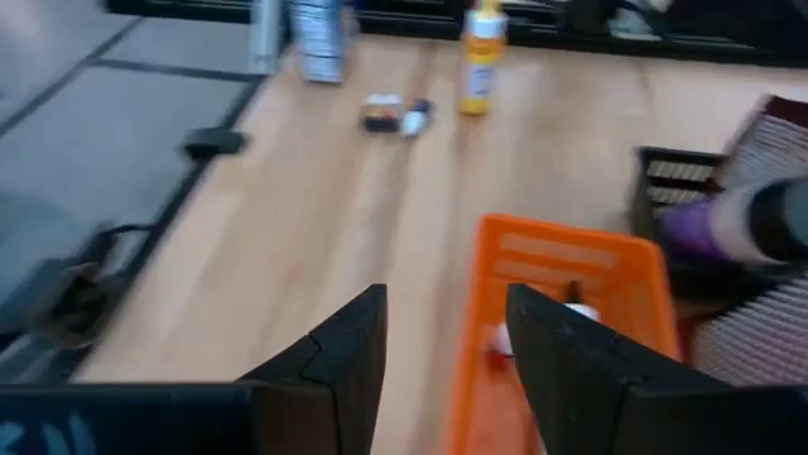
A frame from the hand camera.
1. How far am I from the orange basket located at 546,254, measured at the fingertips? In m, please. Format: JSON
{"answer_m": 0.189}
